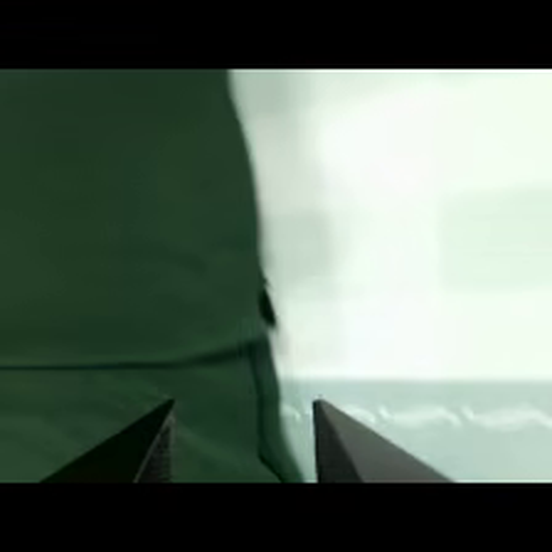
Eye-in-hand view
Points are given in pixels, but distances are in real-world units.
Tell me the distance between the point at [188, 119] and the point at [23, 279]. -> 13.9 centimeters
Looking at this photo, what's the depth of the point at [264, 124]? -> 22.6 centimeters
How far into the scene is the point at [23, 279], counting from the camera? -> 31.1 centimeters
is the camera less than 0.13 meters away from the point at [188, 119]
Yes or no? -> no
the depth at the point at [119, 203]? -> 26.7 centimeters
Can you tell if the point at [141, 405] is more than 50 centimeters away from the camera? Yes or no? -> no
